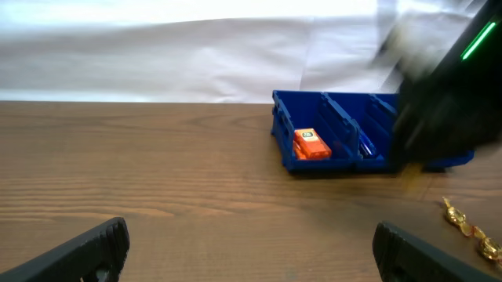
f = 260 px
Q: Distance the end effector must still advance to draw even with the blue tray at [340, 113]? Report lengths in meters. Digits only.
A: 0.320
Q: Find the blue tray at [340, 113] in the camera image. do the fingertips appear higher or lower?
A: lower
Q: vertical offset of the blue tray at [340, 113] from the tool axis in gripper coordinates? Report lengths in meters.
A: 0.067 down
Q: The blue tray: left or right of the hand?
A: right
